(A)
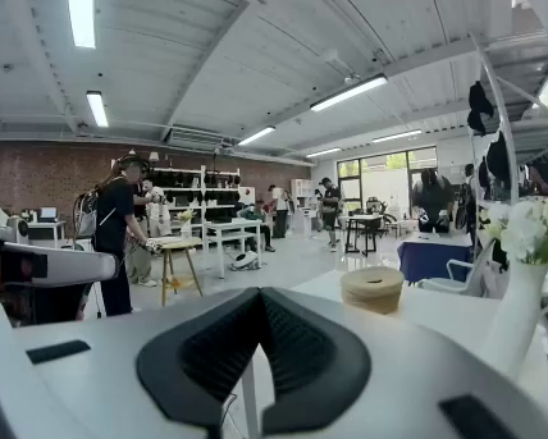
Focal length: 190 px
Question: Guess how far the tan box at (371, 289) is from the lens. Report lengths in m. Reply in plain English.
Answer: 0.54 m, roughly.

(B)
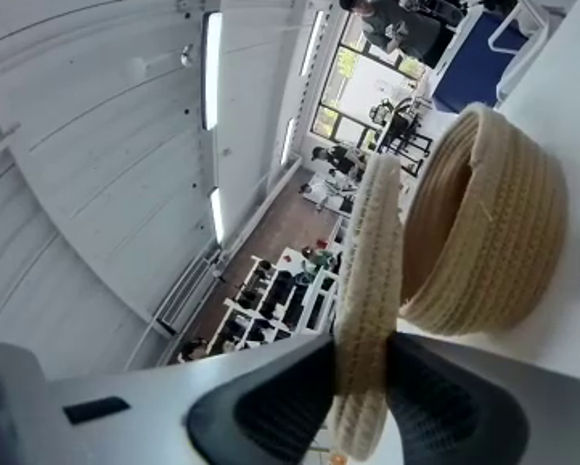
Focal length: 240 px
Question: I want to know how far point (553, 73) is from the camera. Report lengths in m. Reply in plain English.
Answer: I'd estimate 0.13 m.

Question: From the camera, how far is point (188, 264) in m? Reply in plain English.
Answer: Maybe 4.47 m.

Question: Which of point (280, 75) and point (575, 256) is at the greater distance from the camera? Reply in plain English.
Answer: That would be point (280, 75).

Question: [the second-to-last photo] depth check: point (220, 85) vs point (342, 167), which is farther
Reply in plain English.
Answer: Point (342, 167) is further.

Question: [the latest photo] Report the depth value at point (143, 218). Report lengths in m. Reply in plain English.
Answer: Roughly 2.94 m from the viewpoint.

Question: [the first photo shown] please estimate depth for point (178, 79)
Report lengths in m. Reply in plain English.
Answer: Depth: 2.26 m.

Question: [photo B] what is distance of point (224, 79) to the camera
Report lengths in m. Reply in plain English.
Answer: About 2.96 m from the camera.

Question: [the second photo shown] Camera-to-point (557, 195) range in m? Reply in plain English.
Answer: It's about 0.11 m away.

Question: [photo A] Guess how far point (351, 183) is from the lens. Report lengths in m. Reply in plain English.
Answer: It's about 4.94 m away.

